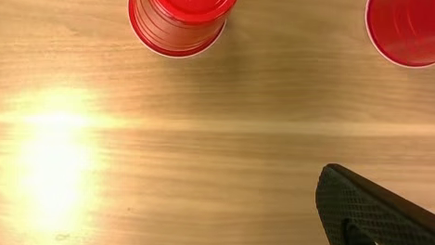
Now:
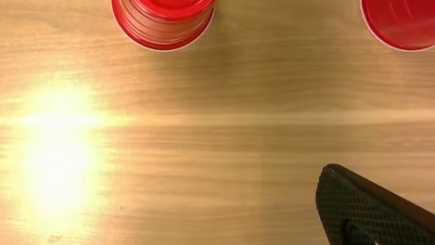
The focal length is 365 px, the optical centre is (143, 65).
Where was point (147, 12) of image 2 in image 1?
[168, 16]
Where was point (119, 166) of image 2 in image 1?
[128, 168]
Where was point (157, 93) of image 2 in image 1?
[168, 98]
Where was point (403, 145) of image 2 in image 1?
[404, 158]
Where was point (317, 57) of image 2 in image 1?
[323, 69]
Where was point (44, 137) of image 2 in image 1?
[57, 136]
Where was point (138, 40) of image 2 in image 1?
[152, 46]
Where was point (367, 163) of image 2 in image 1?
[370, 175]
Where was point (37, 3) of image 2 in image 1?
[57, 6]
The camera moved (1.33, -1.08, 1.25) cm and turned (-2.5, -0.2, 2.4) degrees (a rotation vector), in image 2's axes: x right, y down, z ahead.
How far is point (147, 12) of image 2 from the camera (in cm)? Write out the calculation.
Same point in image 1: (168, 16)
Lens distortion: small
Without the rotation = (168, 16) rotated by (2.5, 0.2, -2.4) degrees = (167, -1)
Parallax in x = 167 - 147 = 20 px
Pixels from centre = 167 - 143 = 24 px
Depth = (focal length * move right - pixels from centre * move ahead) / parallax = (365 * 1.33 - 24 * 1.25) / 20 = (485.45 - 30) / 20 = 455.45 / 20 = 22.8 cm
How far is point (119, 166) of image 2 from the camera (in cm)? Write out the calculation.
Same point in image 1: (128, 168)
Lens distortion: small
Without the rotation = (128, 168) rotated by (2.5, 0.2, -2.4) degrees = (133, 151)
Parallax in y = 151 - 166 = -15 px
Pixels from centre = 151 - 65 = 86 px
Depth = (focal length * move down - pixels from centre * move ahead) / parallax = (365 * (-1.08) - 86 * 1.25) / (-15) = (-394.2 - 107.5) / (-15) = -501.7 / (-15) = 33.4 cm
